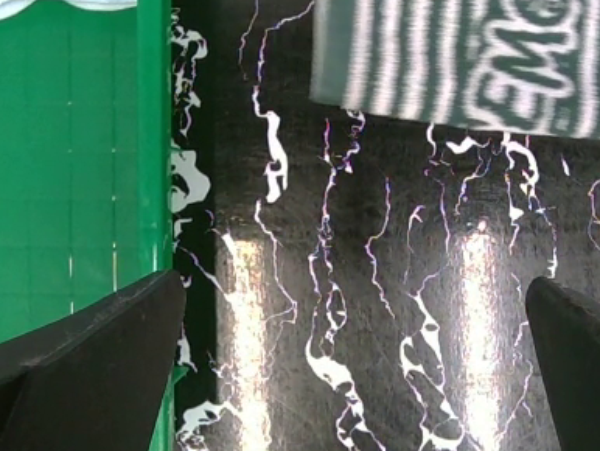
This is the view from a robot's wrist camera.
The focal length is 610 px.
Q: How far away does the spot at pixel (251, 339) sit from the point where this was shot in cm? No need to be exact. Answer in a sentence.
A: It's 36 cm away.
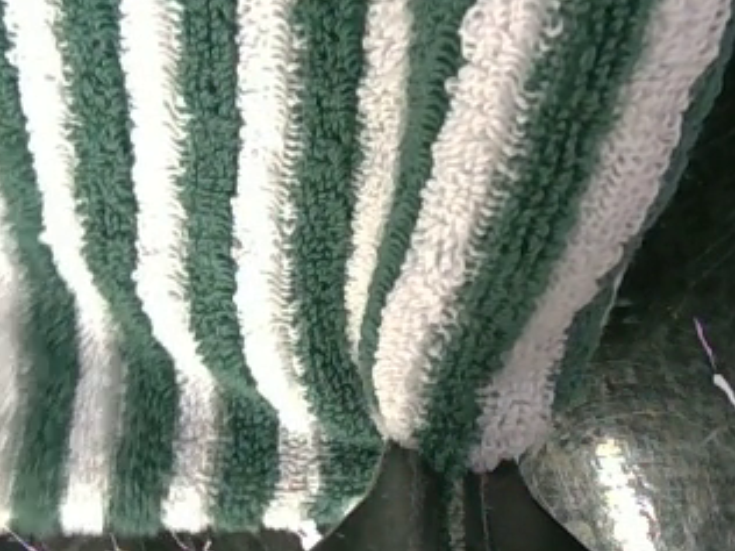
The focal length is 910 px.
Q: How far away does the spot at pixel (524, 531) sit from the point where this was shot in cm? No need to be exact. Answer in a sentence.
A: It's 10 cm away.
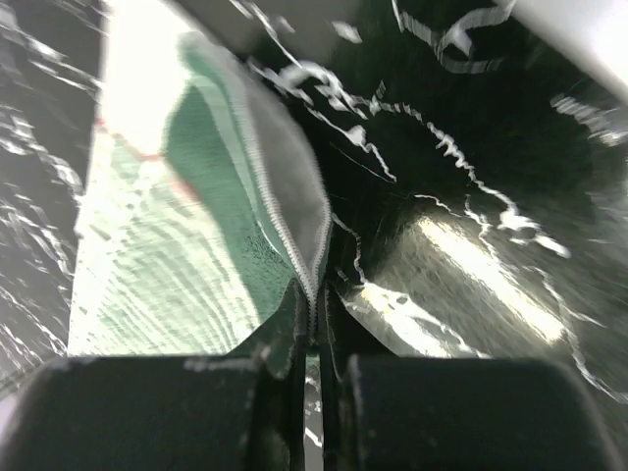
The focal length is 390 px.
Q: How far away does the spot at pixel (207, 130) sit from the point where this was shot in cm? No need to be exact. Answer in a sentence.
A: It's 20 cm away.
